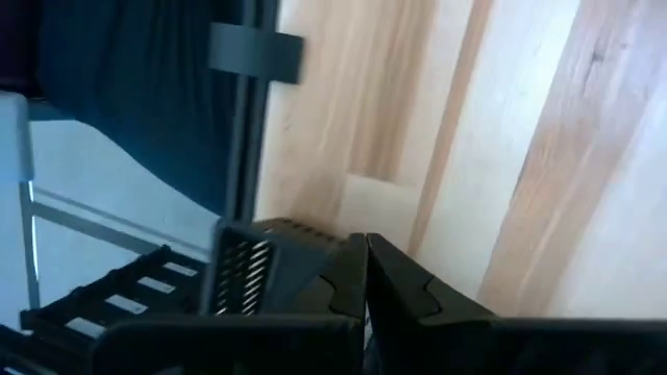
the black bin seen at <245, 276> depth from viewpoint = 18.5 cm
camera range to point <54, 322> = 32.0 cm
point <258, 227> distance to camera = 17.7 cm
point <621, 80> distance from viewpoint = 14.6 cm
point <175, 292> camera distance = 38.7 cm
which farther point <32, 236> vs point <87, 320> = point <32, 236>
